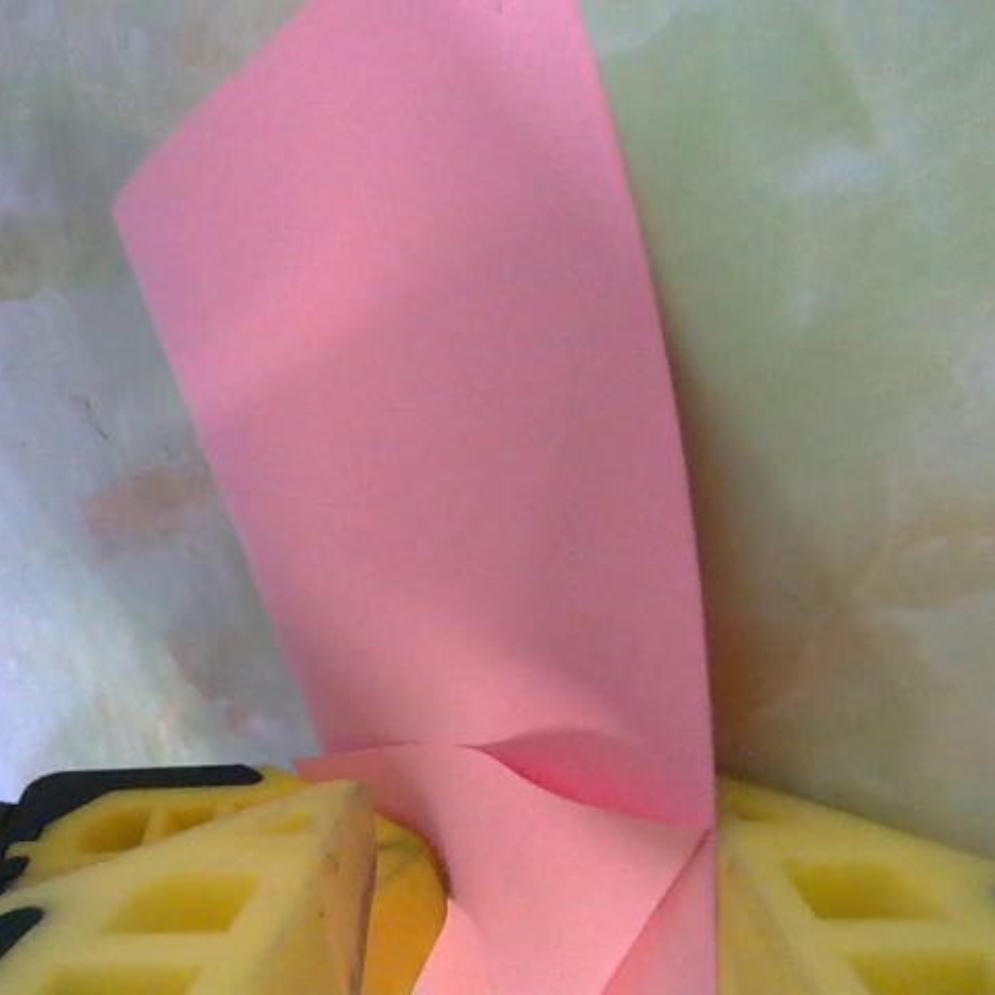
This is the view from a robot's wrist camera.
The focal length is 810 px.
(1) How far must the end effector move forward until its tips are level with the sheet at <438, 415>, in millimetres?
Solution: 29
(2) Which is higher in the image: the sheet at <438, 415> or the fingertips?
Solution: the sheet at <438, 415>
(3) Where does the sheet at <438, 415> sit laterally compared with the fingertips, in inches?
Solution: left by 0.4
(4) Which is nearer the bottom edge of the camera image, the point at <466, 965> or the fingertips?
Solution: the point at <466, 965>
